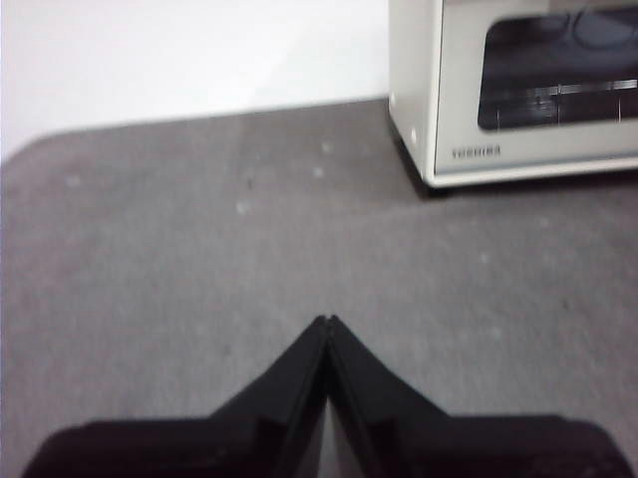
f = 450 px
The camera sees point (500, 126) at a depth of 37.2cm.
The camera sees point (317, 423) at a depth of 10.6cm.
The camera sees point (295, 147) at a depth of 55.4cm.
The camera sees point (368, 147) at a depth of 53.5cm.
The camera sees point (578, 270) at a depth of 32.0cm.
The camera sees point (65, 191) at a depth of 50.2cm.
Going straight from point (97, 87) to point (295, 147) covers 33.5cm.
